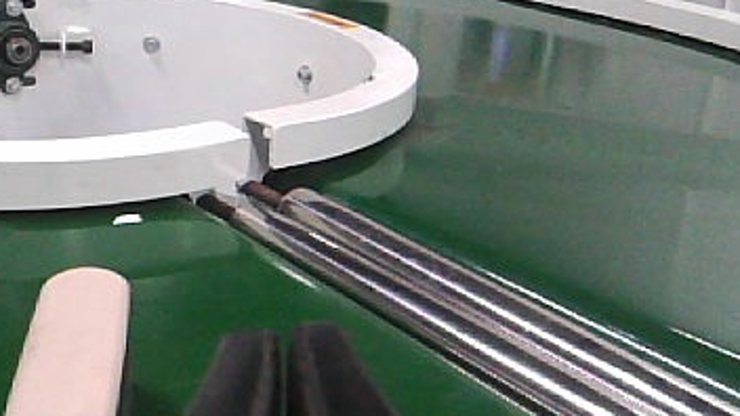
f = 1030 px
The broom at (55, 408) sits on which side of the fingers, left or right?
Left, that's it.
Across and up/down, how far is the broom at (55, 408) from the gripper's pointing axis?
It's 72 mm left and 136 mm down in the gripper's frame.
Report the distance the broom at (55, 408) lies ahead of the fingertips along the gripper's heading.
That'd be 188 mm.
